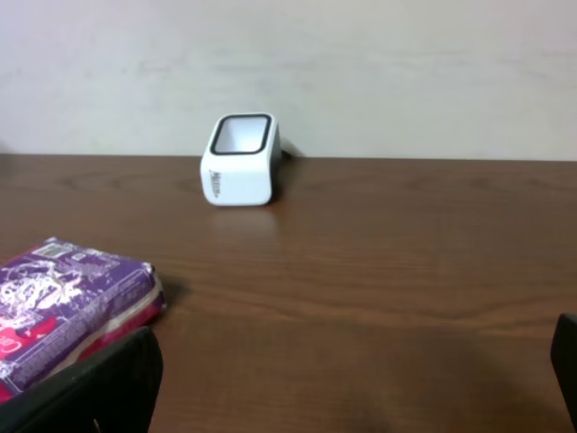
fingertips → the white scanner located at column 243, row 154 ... 16.5 inches
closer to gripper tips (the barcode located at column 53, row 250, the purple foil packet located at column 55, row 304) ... The purple foil packet
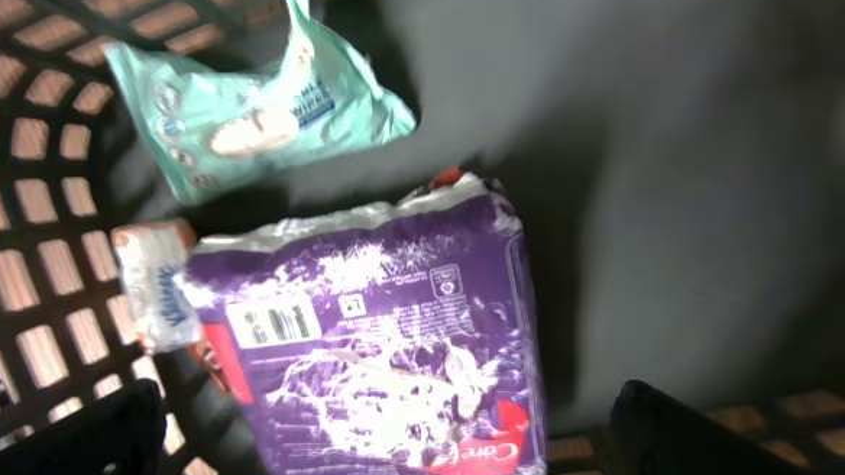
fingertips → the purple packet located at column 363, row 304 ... 2.9 inches
